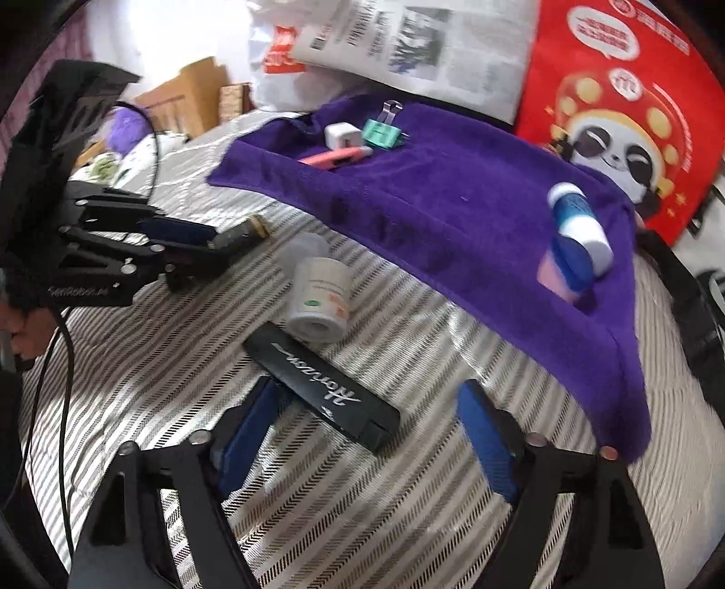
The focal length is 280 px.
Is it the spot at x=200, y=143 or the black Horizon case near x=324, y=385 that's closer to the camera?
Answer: black Horizon case near x=324, y=385
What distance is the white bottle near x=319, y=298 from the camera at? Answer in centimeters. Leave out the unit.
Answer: 11.4
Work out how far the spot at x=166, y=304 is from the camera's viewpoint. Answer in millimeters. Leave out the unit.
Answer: 146
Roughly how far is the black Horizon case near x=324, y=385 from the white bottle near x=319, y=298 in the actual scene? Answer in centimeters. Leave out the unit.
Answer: 3.6
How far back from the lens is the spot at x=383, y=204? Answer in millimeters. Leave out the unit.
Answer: 136
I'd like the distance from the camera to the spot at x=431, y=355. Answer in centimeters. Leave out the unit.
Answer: 12.8
